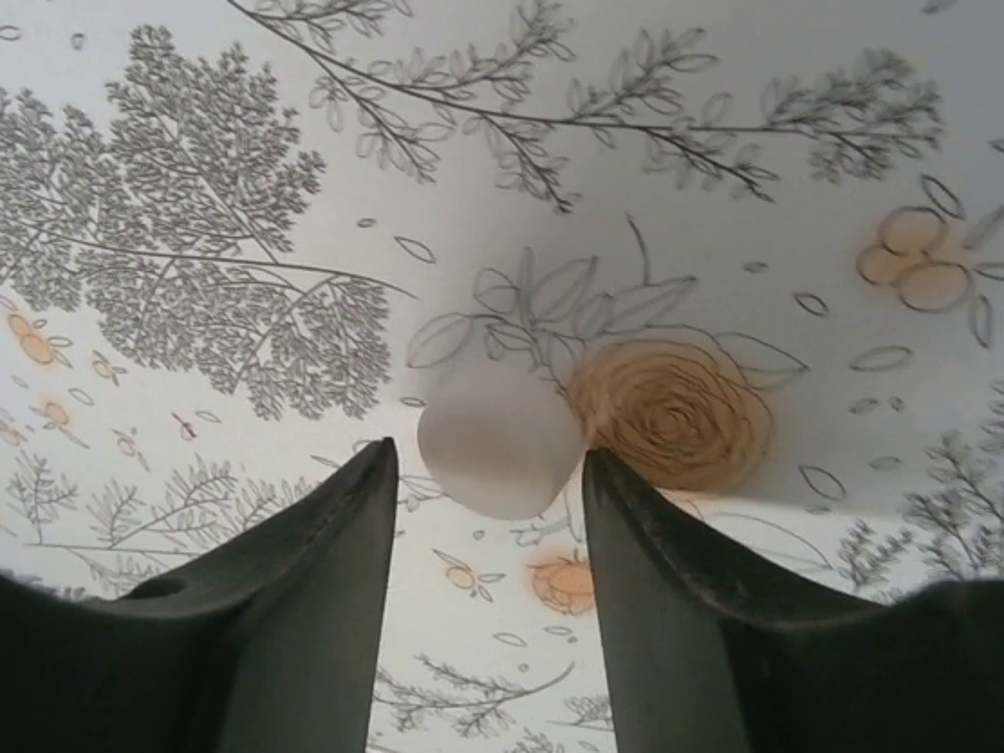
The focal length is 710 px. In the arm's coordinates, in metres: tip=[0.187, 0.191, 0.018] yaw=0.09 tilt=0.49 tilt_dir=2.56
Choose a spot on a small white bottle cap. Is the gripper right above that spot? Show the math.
Small white bottle cap: at (495, 439)
Spot straight below the gripper: (490, 460)
Gap right in the image ≈ 0.003 m
Gap up in the image ≈ 0.010 m
Image right, in the arm's axes = (cos(yaw), sin(yaw)) = (cos(0.09), sin(0.09)) = (0.996, 0.090)
Image up, in the arm's axes = (-sin(yaw), cos(yaw)) = (-0.090, 0.996)
Move = gap right × image right + gap up × image up = 0.003 × (0.996, 0.090) + 0.010 × (-0.090, 0.996) = (0.002, 0.010) m
New position = tip + move = (0.187, 0.191) + (0.002, 0.010) = (0.189, 0.201) m
Length of the move = √(0.002² + 0.010²) = 0.010 m
Lined up (within 0.02 m)? 0.010 < 0.02, so yes
